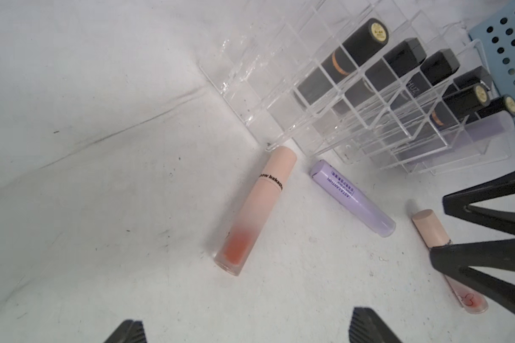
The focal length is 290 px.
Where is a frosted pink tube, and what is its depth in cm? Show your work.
Location: (266, 191)
Opposite edges: (225, 269), (288, 148)
Apparent size = √((288 − 225)² + (269 − 148)²) = 136 px
Actual size ≈ 9.3 cm
Depth = focal length × actual size ÷ apparent size = 290 × 9.3 ÷ 136 = 19.8 cm
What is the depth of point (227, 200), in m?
0.198
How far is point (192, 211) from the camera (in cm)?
18.7
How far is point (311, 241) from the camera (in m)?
0.215
